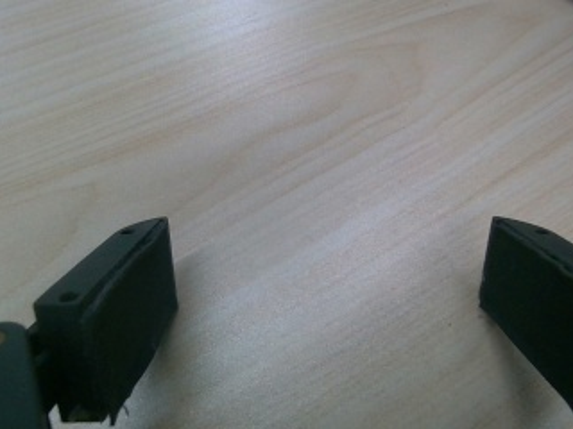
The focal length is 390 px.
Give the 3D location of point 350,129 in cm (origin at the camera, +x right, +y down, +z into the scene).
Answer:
(2.1, -2.9, 13.1)

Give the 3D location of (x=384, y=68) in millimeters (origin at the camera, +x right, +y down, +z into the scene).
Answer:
(36, -54, 144)

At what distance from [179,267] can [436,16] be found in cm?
14.2

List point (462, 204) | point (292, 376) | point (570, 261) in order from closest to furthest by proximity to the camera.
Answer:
1. point (570, 261)
2. point (292, 376)
3. point (462, 204)

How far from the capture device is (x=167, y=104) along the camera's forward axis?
0.448ft

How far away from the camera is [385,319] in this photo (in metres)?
0.101

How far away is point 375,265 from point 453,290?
22 millimetres

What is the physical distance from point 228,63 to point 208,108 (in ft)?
0.075

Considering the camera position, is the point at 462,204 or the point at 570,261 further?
the point at 462,204

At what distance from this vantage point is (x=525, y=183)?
12.0 centimetres

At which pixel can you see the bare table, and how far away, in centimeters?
[287, 134], 13.0 centimeters

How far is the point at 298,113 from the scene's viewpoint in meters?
0.134

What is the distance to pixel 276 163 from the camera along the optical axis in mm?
124

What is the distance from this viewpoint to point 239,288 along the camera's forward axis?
105 millimetres

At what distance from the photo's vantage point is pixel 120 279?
0.221 feet

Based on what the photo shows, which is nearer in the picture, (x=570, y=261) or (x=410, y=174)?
(x=570, y=261)

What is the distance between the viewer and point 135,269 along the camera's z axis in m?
0.072

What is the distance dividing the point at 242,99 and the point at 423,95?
0.211 ft
